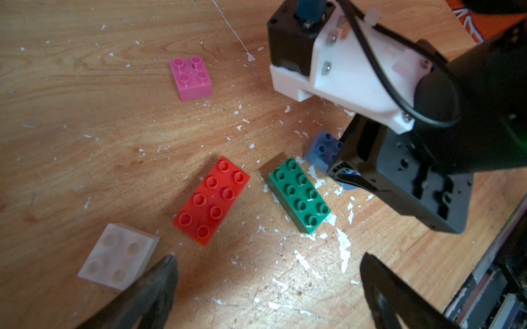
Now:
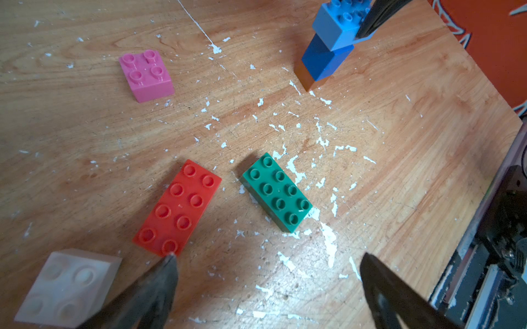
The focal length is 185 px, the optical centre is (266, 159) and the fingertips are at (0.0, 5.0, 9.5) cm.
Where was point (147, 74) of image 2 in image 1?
[193, 77]
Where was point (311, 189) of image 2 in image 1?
[329, 195]
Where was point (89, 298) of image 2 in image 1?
[134, 267]
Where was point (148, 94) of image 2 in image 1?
[191, 95]
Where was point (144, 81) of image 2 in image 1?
[189, 83]
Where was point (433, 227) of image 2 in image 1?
[449, 247]
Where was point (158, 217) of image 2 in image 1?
[195, 204]
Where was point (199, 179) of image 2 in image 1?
[231, 175]
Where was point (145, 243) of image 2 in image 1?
[183, 226]
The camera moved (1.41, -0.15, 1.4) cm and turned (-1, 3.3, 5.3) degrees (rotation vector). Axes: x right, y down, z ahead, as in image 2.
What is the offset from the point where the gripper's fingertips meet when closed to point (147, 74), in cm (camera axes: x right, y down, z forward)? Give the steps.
In image 1: (193, 77)
Lens distortion: small
Without the rotation = (193, 77) rotated by (1, -3.3, -5.3) degrees = (172, 79)
Parallax in x = 172 - 147 = 25 px
Pixels from centre = 172 - 266 = -94 px
Depth = (focal length * move right - pixels from centre * move ahead) / parallax = (185 * 1.41 - (-94) * 1.4) / 25 = (260.85 - (-131.6)) / 25 = 392.45 / 25 = 15.7 cm
Right of the camera ≈ -10.1 cm
Down from the camera ≈ -6.8 cm
Offset = (right, down, depth) - fingertips = (-10.1, -6.8, 15.7) - (0.0, 5.0, 9.5) = (-10.1, -11.8, 6.2) cm
Between the fingers? no
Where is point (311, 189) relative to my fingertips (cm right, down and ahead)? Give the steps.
In image 1: (329, 195)
Lens distortion: small
Without the rotation = (329, 195) rotated by (1, -3.3, -5.3) degrees = (320, 186)
Parallax in x = 320 - 311 = 9 px, too small to triangulate
Estimated depth ≈ 19.6 cm
Right of the camera ≈ 4.8 cm
Down from the camera ≈ 2.9 cm
Offset = (right, down, depth) - fingertips = (4.8, 2.9, 19.6) - (0.0, 5.0, 9.5) = (4.8, -2.1, 10.1) cm
Between the fingers? no
